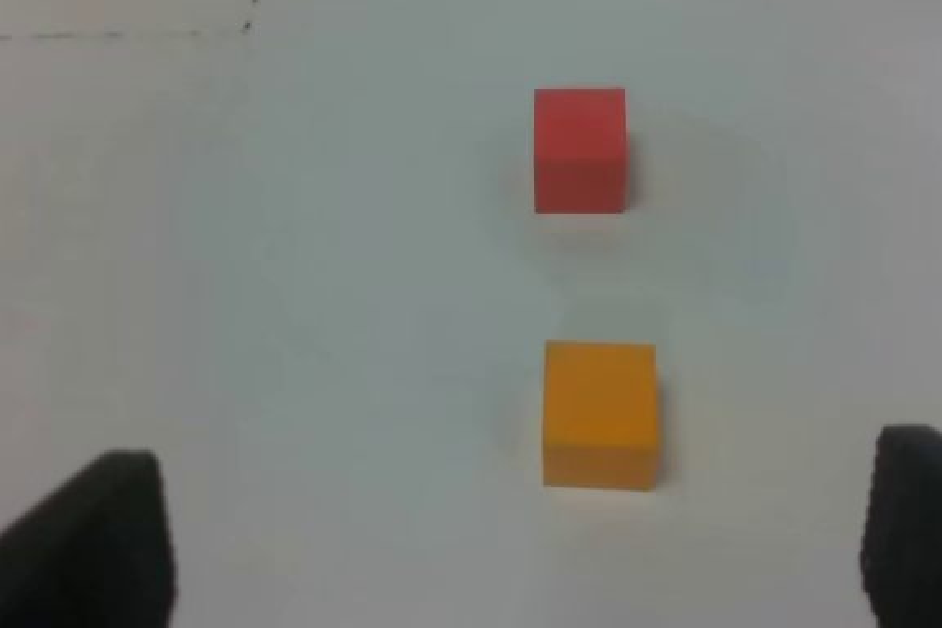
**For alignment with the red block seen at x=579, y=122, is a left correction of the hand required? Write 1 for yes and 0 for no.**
0

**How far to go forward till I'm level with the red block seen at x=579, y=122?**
Around 31.3 centimeters

